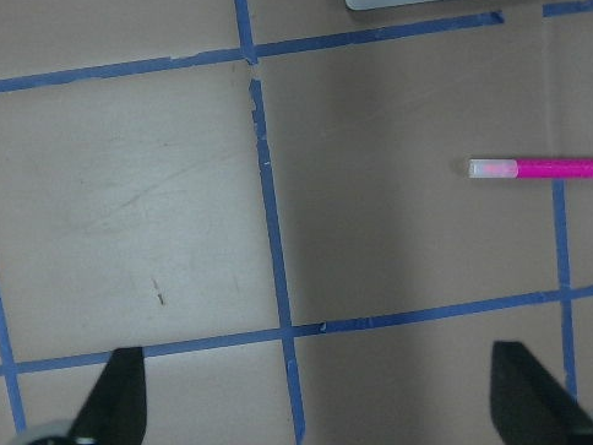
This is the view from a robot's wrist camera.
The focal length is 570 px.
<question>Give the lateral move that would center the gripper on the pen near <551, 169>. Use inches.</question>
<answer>Right: 8.5 in</answer>
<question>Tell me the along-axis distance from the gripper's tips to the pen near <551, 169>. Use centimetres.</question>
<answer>30.8 cm</answer>
